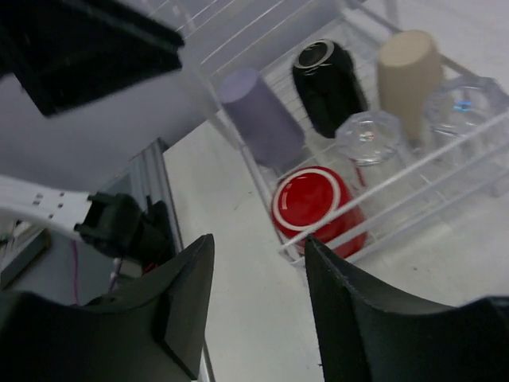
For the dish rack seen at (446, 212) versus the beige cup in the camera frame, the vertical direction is down.
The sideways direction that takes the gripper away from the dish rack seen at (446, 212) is left.
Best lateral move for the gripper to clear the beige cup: left.
